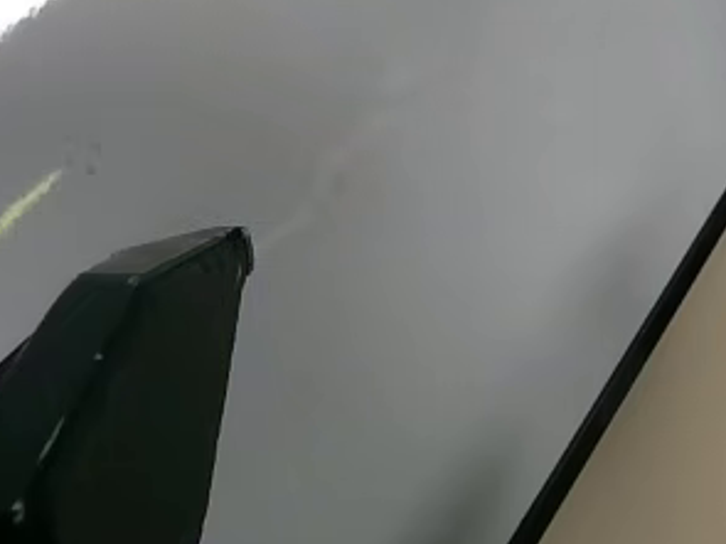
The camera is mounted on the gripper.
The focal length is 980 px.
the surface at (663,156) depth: 0.170 metres
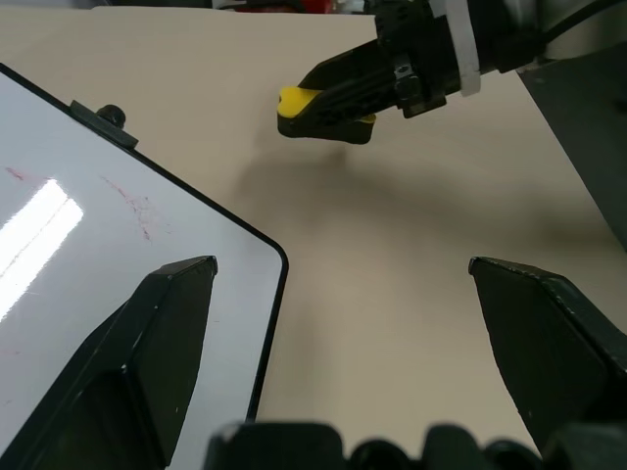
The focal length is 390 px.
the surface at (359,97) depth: 0.221 metres
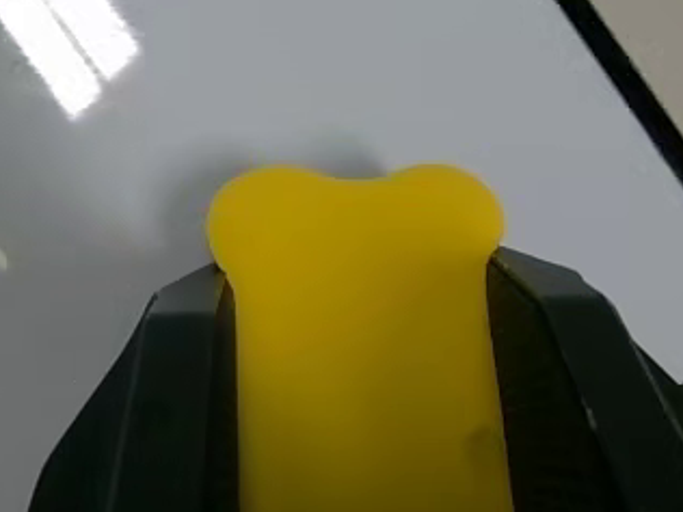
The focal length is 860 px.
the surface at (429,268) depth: 0.095 metres
